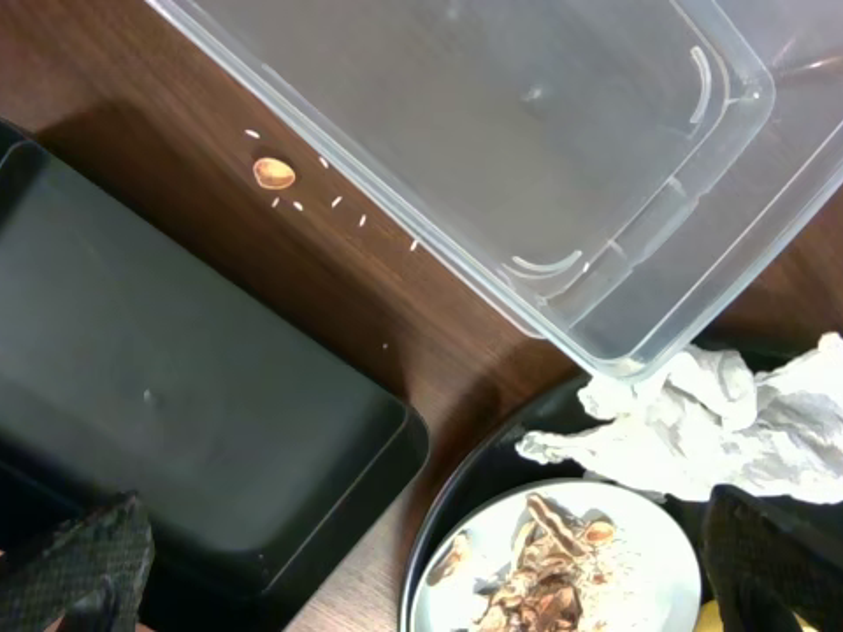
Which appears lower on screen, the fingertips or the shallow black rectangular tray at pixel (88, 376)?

the fingertips

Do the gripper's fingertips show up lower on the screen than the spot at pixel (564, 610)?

no

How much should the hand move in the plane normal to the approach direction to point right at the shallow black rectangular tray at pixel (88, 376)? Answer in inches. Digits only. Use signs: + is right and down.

[-7.5, +3.7]

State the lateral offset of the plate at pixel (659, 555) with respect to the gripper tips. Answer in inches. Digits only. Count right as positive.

+5.7

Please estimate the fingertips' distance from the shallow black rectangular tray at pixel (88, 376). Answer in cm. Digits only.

28.8

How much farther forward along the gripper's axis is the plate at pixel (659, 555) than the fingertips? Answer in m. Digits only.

0.187

